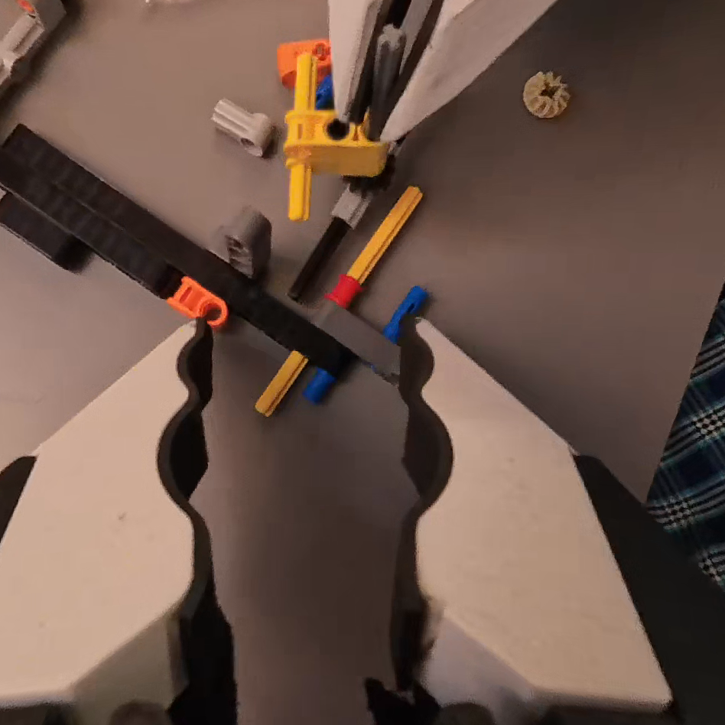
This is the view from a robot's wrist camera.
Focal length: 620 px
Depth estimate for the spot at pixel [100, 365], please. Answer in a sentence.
It's about 15.2 cm away.
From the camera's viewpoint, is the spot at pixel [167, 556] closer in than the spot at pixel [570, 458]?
yes
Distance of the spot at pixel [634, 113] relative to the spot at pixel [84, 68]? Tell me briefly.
Roughly 15.3 cm.
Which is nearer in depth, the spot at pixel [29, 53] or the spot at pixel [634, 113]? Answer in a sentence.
The spot at pixel [29, 53] is in front.
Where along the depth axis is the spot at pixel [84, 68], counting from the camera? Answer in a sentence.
I'd say 16.1 cm.
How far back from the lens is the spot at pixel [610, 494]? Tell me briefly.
Maybe 8.8 cm.
